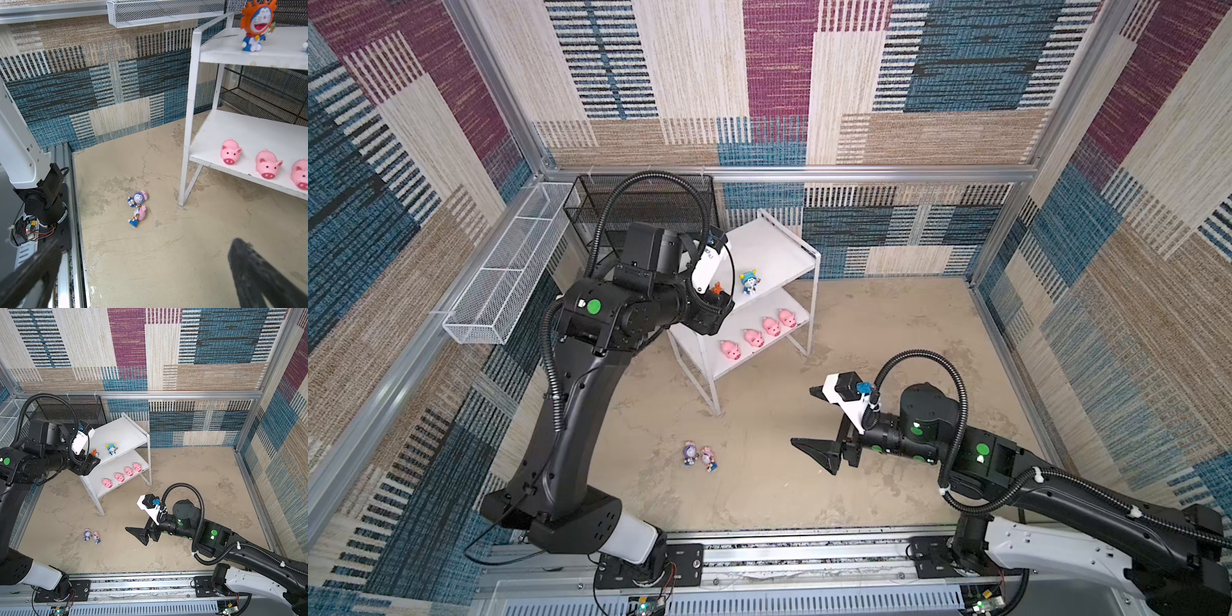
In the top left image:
Is the pink pigs seen at (304, 175) to your left, gripper-wise? True or false? Answer: false
Tell me whether the jaws would still fall short of the pink pigs seen at (304, 175) once pushed 0.07 m along their axis. True or false? Answer: true
